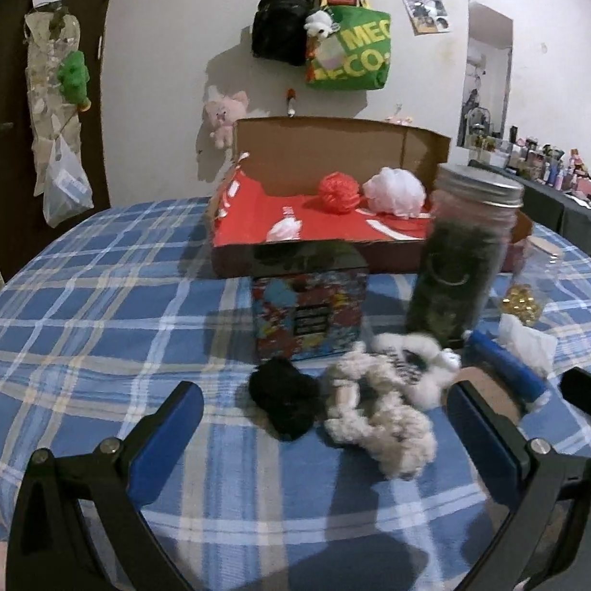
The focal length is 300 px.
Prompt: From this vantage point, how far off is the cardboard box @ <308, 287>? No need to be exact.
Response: Close to 161 millimetres.

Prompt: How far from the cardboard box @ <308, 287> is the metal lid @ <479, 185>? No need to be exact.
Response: Approximately 111 millimetres.

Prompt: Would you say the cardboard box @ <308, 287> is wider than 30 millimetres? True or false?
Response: True.

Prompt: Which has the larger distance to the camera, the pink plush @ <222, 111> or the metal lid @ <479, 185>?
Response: The pink plush lies farther out.

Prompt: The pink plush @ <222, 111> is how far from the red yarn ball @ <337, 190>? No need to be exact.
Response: Close to 938 millimetres.

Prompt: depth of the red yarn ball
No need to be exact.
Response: It's roughly 392 millimetres from the lens.

